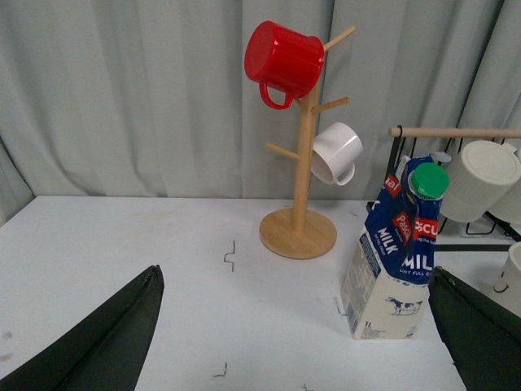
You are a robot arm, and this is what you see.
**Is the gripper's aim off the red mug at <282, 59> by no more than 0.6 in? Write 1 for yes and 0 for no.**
0

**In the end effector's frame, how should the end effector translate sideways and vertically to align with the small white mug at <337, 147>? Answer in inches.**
Right by 3.9 in; down by 3.7 in.

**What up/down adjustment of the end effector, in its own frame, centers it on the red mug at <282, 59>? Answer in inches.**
Up by 1.1 in.

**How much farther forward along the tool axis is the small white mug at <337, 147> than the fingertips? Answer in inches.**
13.9 in.

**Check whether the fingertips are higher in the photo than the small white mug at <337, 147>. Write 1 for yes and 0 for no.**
0.

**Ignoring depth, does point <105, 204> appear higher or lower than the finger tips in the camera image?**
Higher.

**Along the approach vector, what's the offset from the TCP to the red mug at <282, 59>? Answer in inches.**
11.5 in.

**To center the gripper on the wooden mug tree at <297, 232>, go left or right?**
Right.

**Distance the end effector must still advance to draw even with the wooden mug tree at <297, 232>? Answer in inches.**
13.5 in.

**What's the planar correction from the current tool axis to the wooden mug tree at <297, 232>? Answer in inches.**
Right by 2.0 in; down by 9.2 in.

